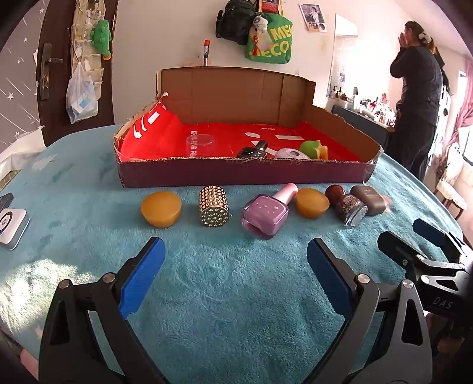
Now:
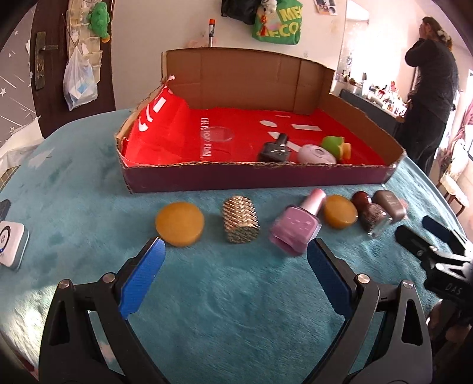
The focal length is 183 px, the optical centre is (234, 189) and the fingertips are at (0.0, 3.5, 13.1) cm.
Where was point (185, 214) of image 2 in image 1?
[165, 200]
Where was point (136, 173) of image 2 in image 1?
[128, 168]
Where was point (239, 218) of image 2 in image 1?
[211, 202]
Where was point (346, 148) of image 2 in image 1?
[323, 150]
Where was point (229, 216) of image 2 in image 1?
[203, 200]
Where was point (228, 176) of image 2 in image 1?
[205, 171]
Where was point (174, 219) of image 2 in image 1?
[156, 204]
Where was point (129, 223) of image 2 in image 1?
[121, 211]
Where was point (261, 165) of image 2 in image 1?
[232, 160]
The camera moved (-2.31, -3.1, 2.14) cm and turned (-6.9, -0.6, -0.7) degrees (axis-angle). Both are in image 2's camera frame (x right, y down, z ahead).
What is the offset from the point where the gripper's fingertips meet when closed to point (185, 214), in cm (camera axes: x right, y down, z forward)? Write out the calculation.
Match in image 1: (165, 200)
Lens distortion: small
Corrected for the turn = (165, 200) rotated by (6.9, 0.6, 0.7) degrees = (167, 177)
Shift in y = 177 - 214 = -37 px
Pixels from centre = 177 - 189 = -12 px
Depth = (focal length * move down - pixels from centre * move ahead) / shift = (183 * (-3.1) - (-12) * 2.14) / (-37) = (-567.3 - (-25.68)) / (-37) = -541.62 / (-37) = 14.6 cm
Right of the camera ~ -4.1 cm
Down from the camera ~ 2.1 cm
From the fingertips = (right, down, depth) - fingertips = (-4.1, 2.1, 14.6) - (0.0, 3.5, 13.1) = (-4.1, -1.4, 1.5) cm
If I closed now, would that point be between the fingertips? no
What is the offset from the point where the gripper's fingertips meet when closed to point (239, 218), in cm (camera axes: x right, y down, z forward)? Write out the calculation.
Match in image 1: (211, 202)
Lens distortion: small
Corrected for the turn = (211, 202) rotated by (6.9, 0.6, 0.7) degrees = (213, 180)
Shift in y = 180 - 218 = -38 px
Pixels from centre = 180 - 189 = -9 px
Depth = (focal length * move down - pixels from centre * move ahead) / shift = (183 * (-3.1) - (-9) * 2.14) / (-38) = (-567.3 - (-19.26)) / (-38) = -548.04 / (-38) = 14.4 cm
Right of the camera = (x - centre x) * depth / focal length = (239 - 234) * 14.4 / 183 = 0.4 cm
Down from the camera = (y - centre y) * depth / focal length = (218 - 189) * 14.4 / 183 = 2.3 cm
From the fingertips = (right, down, depth) - fingertips = (0.4, 2.3, 14.4) - (0.0, 3.5, 13.1) = (0.4, -1.2, 1.3) cm
If I closed now, would that point be between the fingertips? no
